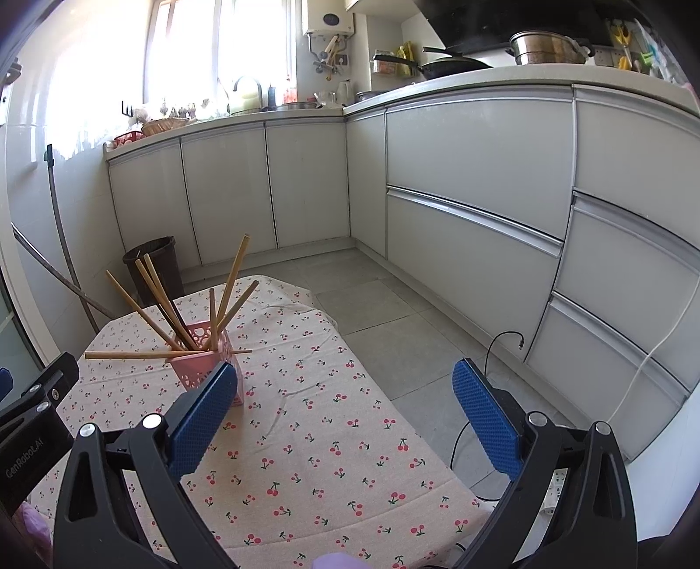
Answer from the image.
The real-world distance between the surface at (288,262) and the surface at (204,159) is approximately 27.2 inches.
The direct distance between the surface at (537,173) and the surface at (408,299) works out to 27.5 inches.
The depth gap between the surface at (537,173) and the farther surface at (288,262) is 38.9 inches.
